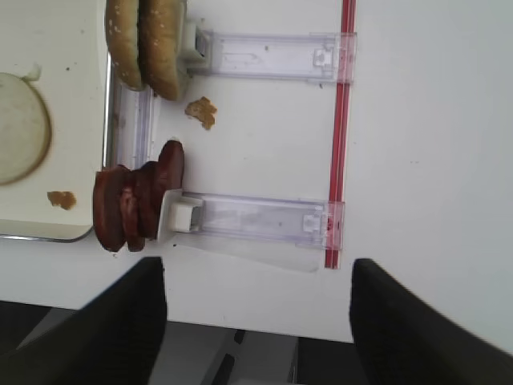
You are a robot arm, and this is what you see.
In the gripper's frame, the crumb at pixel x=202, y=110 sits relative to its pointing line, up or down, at 1 centimeter up.
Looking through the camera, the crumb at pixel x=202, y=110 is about 32 centimeters away.
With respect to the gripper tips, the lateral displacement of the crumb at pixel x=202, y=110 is 4 centimeters left.
